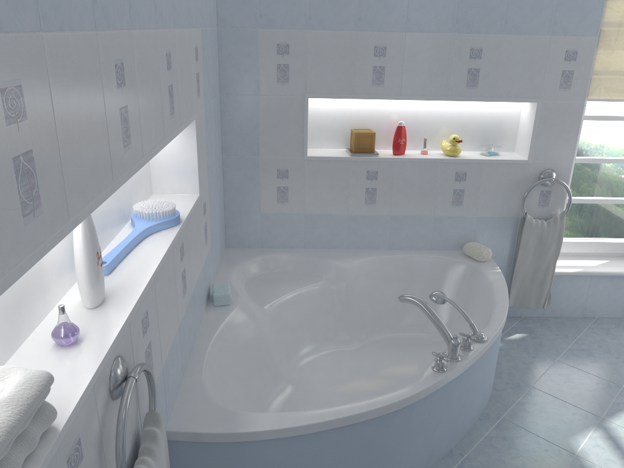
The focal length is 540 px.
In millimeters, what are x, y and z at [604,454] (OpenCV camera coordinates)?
(1253, 945, 2318)

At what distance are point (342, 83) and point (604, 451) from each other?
2.13m

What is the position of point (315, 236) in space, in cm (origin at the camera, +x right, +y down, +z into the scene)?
(2, 2, 319)

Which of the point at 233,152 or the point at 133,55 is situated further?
the point at 233,152

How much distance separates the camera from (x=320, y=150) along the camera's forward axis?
124 inches

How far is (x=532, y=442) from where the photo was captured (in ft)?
7.80

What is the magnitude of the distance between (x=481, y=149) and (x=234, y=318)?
1727 millimetres

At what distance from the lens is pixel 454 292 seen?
3114 millimetres

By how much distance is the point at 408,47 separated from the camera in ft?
9.24

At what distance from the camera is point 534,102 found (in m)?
2.93

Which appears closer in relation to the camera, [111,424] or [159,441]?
[111,424]

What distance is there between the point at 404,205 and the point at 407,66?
77cm

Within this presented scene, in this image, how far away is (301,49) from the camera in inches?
111

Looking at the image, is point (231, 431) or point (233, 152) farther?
point (233, 152)

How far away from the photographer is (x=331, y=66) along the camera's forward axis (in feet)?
9.33

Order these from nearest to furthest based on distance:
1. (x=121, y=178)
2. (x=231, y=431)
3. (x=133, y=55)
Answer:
(x=121, y=178) → (x=133, y=55) → (x=231, y=431)

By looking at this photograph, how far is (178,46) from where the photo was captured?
1.88 m

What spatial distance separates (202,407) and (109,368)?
28.3 inches

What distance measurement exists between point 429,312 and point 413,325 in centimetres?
98

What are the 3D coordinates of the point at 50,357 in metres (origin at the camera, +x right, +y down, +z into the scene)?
(-0.56, 0.27, 1.16)

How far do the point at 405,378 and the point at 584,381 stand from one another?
0.93m

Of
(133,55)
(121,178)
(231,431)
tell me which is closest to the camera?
(121,178)

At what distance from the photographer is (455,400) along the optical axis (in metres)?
2.21
